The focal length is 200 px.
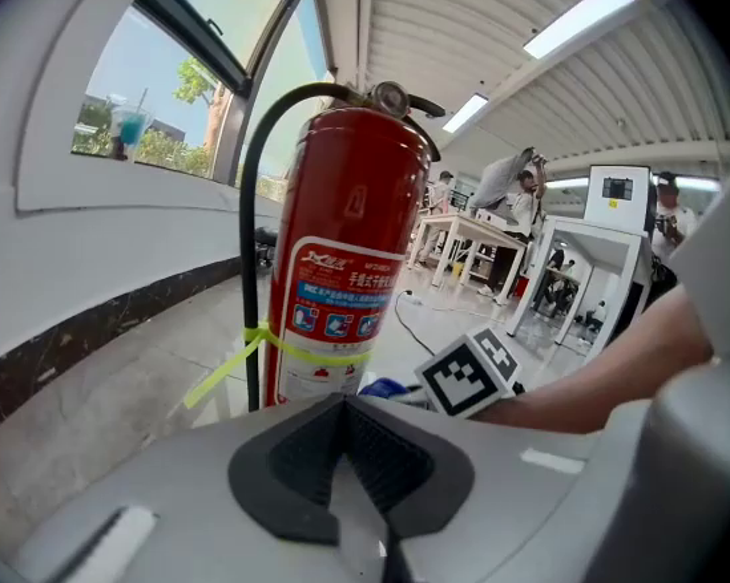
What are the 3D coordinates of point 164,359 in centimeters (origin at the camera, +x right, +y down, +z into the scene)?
(-41.0, 13.9, 28.0)

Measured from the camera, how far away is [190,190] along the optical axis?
421mm

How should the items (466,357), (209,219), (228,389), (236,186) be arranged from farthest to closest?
(236,186) > (209,219) > (228,389) > (466,357)

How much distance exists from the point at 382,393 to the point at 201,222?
0.714 m

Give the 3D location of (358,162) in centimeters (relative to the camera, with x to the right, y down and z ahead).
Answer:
(-0.3, -9.2, 12.9)

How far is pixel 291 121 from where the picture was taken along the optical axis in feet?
5.264

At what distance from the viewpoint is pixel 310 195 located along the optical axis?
13.9cm

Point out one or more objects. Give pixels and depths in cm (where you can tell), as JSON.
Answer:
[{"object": "yellow tie", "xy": [263, 335]}, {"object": "label", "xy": [342, 320], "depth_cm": 16.1}]

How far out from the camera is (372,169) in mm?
132

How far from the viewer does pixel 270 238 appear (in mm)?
830

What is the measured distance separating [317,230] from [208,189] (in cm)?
65.2

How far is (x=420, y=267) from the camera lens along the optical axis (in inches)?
135.18

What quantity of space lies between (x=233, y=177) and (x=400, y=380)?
1.299 m

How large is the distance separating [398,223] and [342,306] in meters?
0.078

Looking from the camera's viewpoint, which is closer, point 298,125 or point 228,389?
point 228,389

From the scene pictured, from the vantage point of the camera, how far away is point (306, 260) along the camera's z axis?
0.480 ft

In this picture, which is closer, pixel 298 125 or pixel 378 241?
pixel 378 241

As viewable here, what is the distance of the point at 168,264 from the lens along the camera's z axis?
0.407 metres
